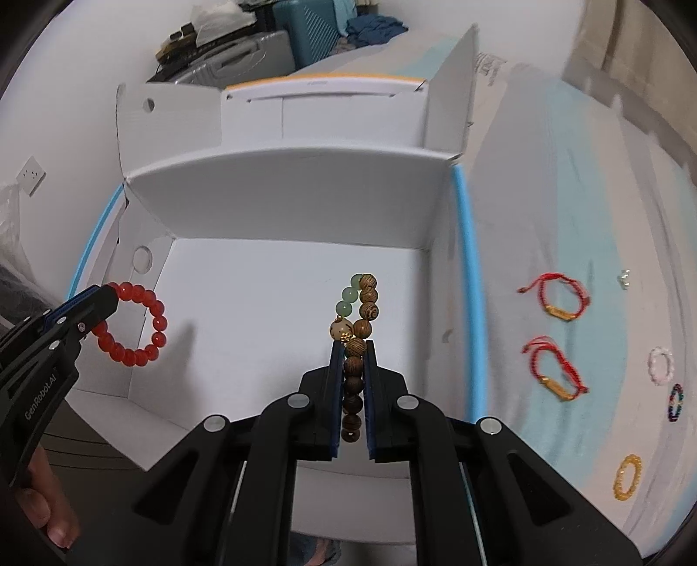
distance from camera to the point at (290,79)? Give it in inches.
=> 12.8 inches
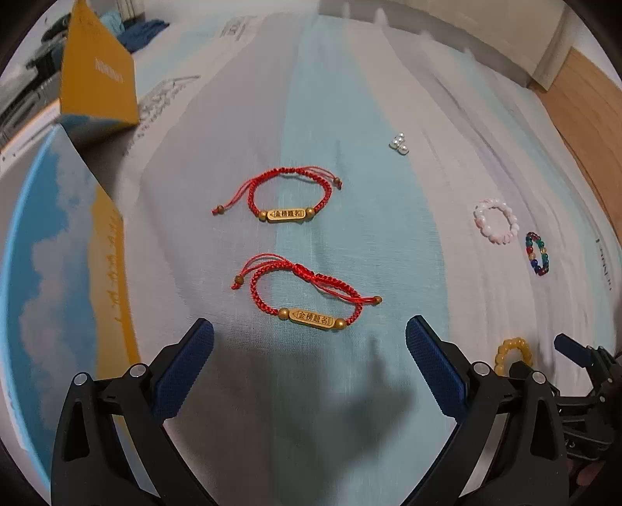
distance from camera to the point at (327,190)? Give it in inches.
=> 7.8 inches
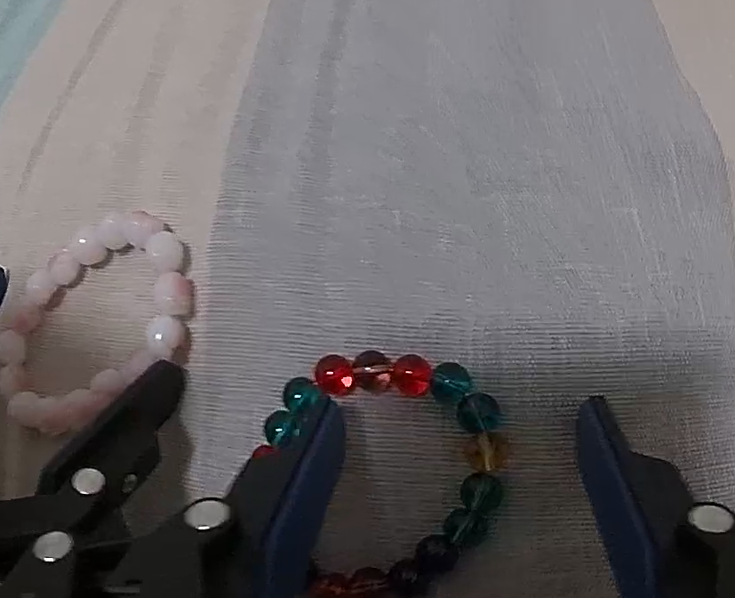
distance from camera to the point at (708,303)? Give it in inches.
=> 4.6 inches
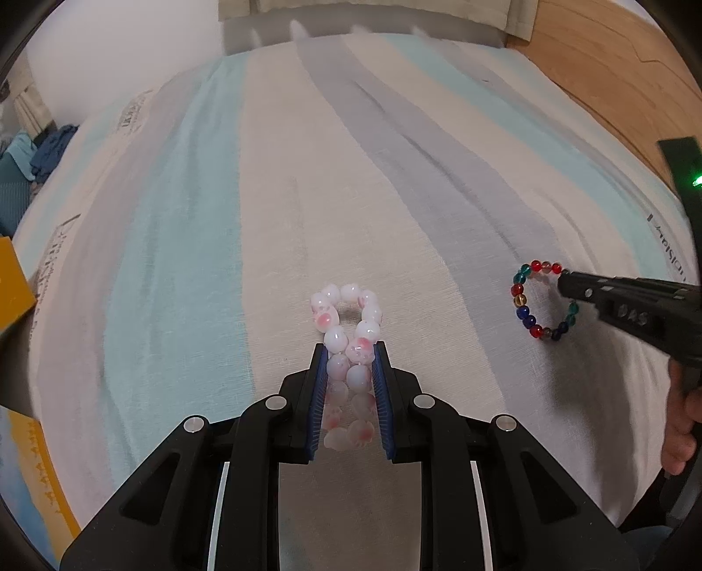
distance from camera to the point at (510,151)? Give it in inches.
=> 11.9 inches
